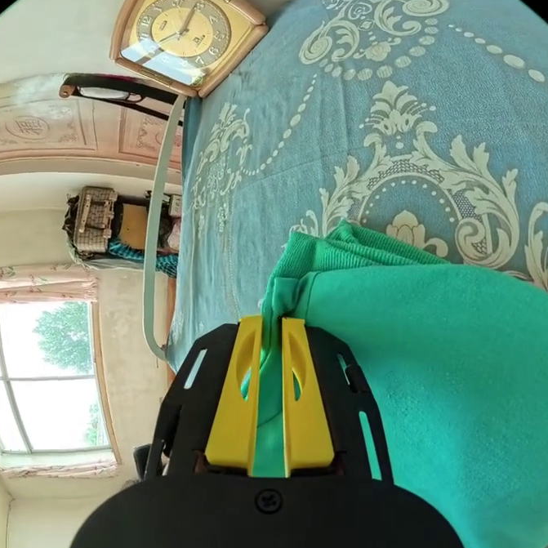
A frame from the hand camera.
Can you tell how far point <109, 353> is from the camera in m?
2.50 m
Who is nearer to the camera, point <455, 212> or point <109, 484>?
Point <455, 212>
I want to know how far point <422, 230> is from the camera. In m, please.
0.17 m
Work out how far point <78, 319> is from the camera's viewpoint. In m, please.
2.36 m
